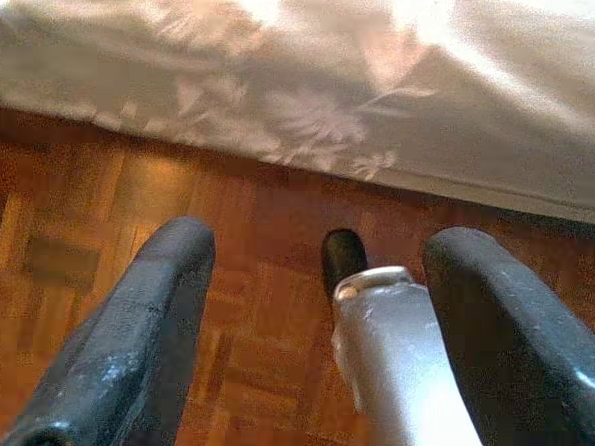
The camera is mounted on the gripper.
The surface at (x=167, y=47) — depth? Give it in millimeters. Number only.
306
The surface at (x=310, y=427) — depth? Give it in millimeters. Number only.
677
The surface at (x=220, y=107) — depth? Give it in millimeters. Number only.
391
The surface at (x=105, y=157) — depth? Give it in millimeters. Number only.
670
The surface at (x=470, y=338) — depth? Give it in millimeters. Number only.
83
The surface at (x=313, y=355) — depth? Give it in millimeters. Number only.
673
